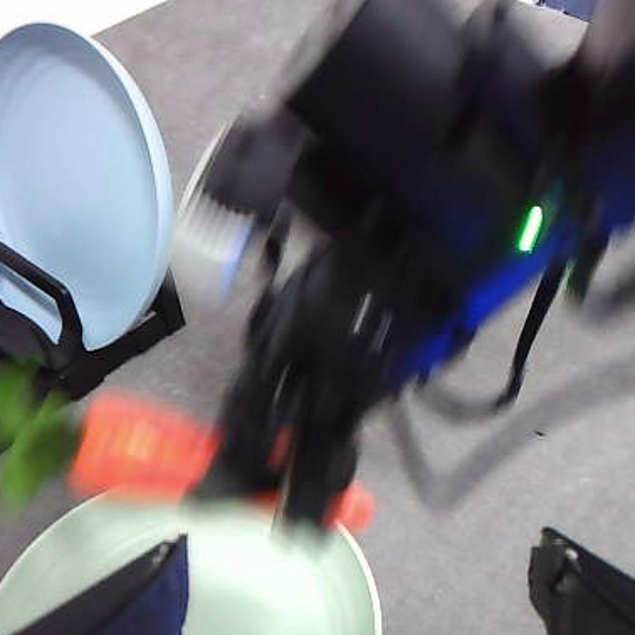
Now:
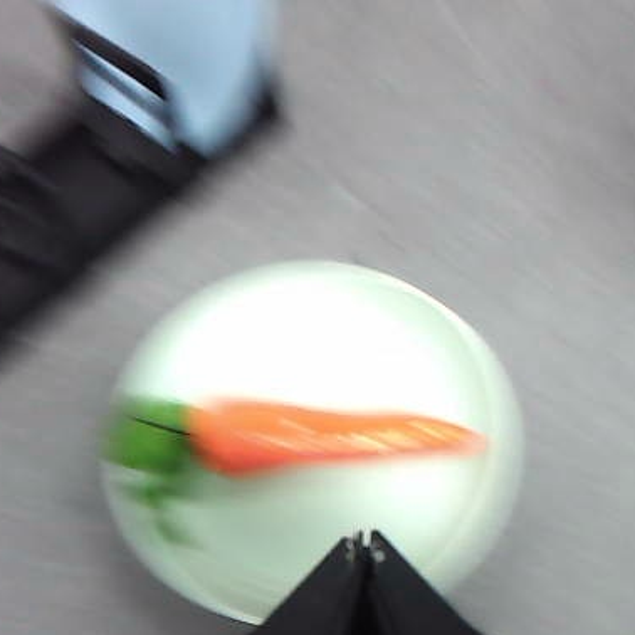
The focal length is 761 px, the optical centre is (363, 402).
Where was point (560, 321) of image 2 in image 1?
[437, 515]
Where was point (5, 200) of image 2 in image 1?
out of view
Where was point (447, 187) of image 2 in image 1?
hidden
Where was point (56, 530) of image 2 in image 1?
out of view
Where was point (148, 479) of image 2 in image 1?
out of view
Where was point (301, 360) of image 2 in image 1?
hidden
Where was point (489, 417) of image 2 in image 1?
[369, 616]
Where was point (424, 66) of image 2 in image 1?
hidden
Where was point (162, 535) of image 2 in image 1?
out of view
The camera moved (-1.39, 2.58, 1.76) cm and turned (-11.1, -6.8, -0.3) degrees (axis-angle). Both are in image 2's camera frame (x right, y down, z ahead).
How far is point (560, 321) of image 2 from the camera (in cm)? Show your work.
Match in image 1: (437, 515)
Lens distortion: small
Without the rotation = (437, 515) rotated by (11.1, 6.8, 0.3) degrees = (529, 368)
Shift in y = 368 − 321 = 47 px
Pixels from centre = 368 − 402 = -34 px
Depth = (focal length × move down − pixels from centre × move ahead) ÷ shift = (761 × 2.58 − (-34) × 1.76) ÷ 47 = (1963.38 − (-59.84)) ÷ 47 = 2023.22 ÷ 47 = 43.0 cm
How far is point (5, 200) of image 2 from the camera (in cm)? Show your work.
Match in image 1: out of view, so can't triangulate
Estimated depth ≈ 49.1 cm
